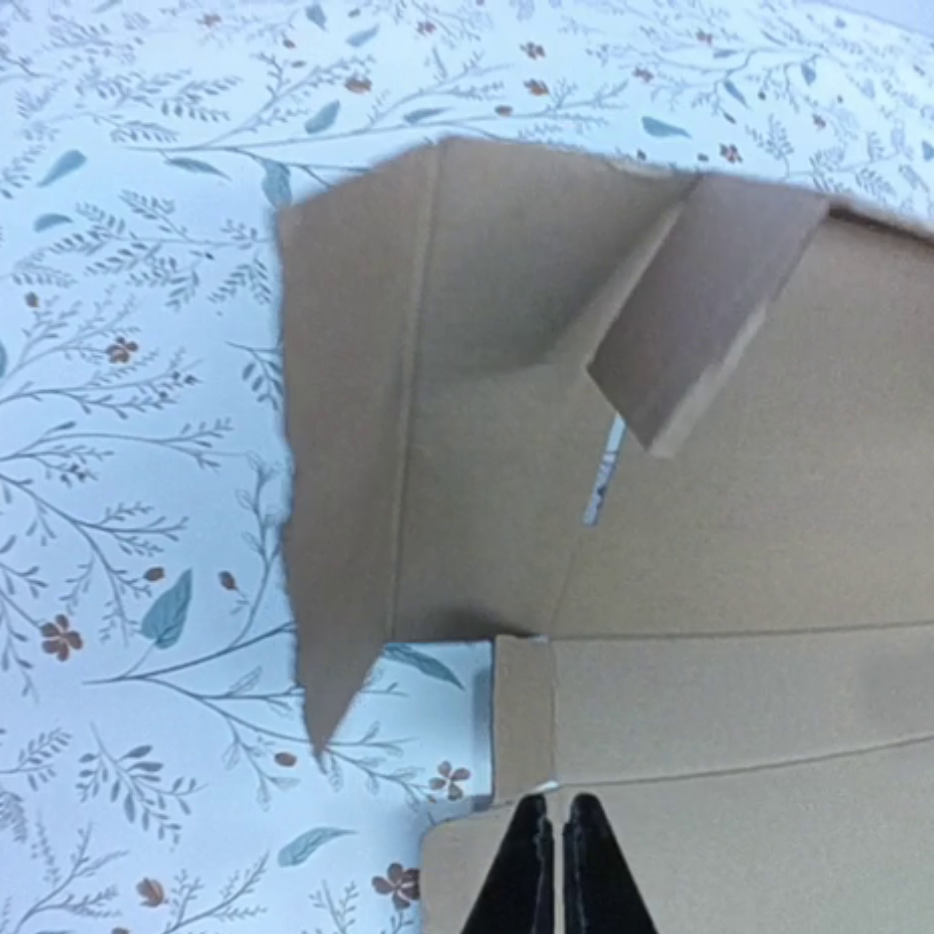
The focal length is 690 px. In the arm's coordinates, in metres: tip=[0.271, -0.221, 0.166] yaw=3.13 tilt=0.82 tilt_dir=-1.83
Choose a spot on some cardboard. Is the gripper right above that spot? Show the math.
Cardboard: at (900, 446)
Going straight down, the gripper lands at: (449, 758)
Gap right in the picture ≈ 0.139 m
Gap up in the picture ≈ 0.103 m
Picture right, in the arm's axes = (cos(yaw), sin(yaw)) = (cos(3.13), sin(3.13)) = (-1.000, 0.012)
Picture up, in the arm's axes = (-sin(yaw), cos(yaw)) = (-0.012, -1.000)
Move = gap right * picture right + gap up * picture up = 0.139 * (-1.000, 0.012) + 0.103 * (-0.012, -1.000) = (-0.140, -0.101) m
Goal = tip + move = (0.271, -0.221) + (-0.140, -0.101) = (0.131, -0.322) m
Length of the move = sqrt((-0.140)^2 + (-0.101)^2) = 0.173 m
Lined up (within 0.02 m)? 0.173 >= 0.02, so no
